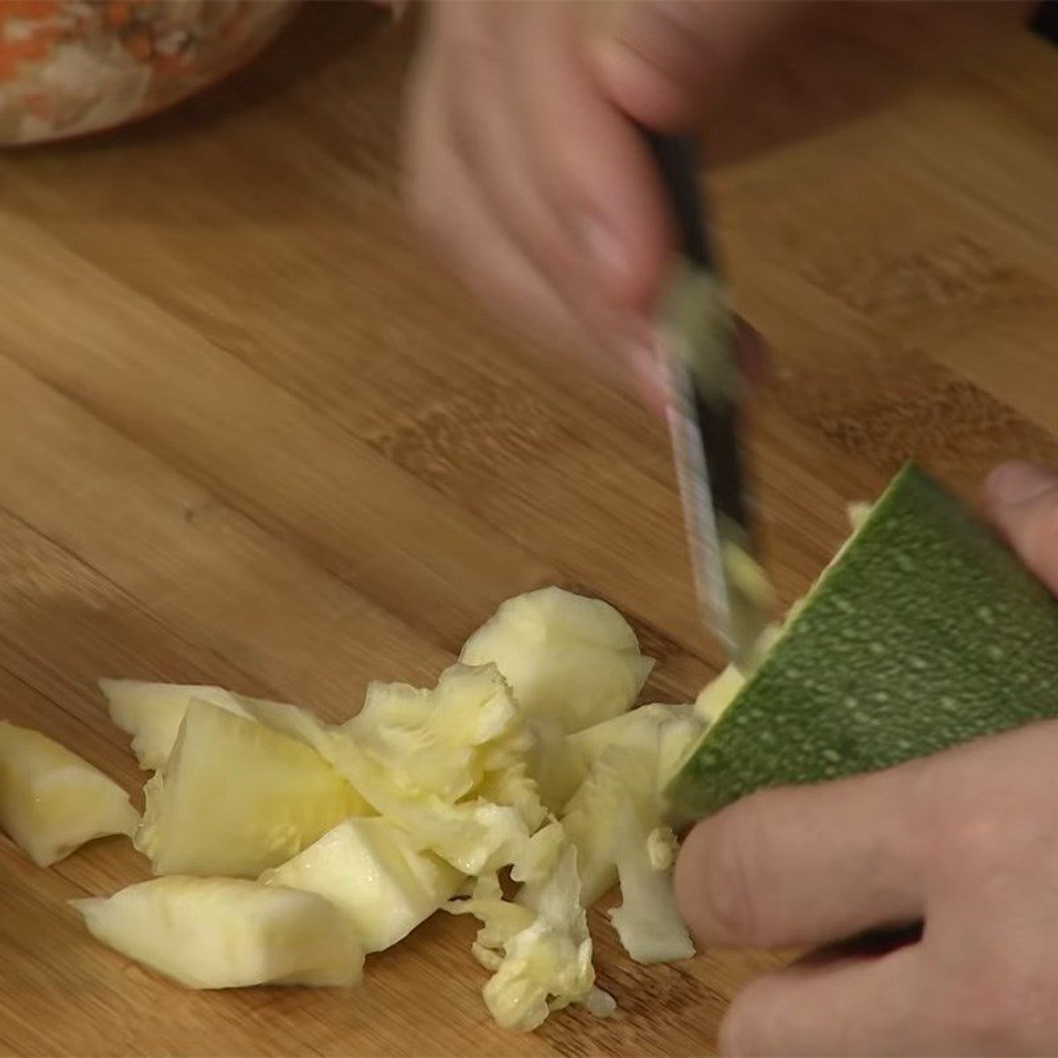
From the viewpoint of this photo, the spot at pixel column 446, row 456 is 0.527 metres away.
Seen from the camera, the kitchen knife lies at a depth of 0.422 metres.
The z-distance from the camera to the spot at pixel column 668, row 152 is 0.410 metres.
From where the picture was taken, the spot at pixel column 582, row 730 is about 0.490 metres away.
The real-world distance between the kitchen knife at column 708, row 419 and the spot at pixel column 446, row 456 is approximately 0.111 metres.
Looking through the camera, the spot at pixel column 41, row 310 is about 0.538 metres away.
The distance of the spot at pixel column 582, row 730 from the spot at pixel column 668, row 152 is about 0.114 metres.
